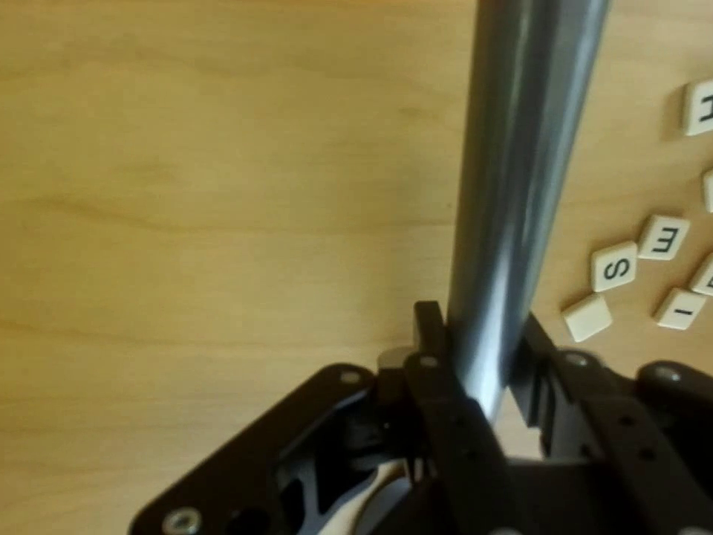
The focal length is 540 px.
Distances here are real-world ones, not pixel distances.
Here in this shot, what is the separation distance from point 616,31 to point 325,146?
0.105 metres

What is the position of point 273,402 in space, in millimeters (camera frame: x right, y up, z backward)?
(-35, -58, -233)

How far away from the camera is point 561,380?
119mm

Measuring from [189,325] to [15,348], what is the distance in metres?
0.058

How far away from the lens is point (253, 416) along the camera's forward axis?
0.235m

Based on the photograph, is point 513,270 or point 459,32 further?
point 459,32

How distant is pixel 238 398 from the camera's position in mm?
228

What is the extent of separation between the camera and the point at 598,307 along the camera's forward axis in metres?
0.238

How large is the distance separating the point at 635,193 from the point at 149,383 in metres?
0.206

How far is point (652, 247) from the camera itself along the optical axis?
0.225 m

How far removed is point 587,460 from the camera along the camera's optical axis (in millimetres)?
97

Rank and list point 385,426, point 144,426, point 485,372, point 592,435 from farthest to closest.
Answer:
point 144,426
point 485,372
point 385,426
point 592,435

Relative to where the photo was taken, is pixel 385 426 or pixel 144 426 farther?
pixel 144 426

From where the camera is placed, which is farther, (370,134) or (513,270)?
(370,134)

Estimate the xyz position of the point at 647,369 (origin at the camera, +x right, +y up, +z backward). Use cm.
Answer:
(6.6, -2.3, -12.1)

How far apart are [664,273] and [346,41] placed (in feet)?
0.570

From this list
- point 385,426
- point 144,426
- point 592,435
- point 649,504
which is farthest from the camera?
point 144,426

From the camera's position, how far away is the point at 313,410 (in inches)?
4.29

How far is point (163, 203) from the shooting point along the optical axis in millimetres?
180

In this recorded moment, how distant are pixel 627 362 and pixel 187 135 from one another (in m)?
0.226

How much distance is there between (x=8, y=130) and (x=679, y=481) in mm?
182

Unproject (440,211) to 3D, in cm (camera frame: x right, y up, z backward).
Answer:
(3.1, 2.1, -20.2)

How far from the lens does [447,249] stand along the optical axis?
0.694 feet
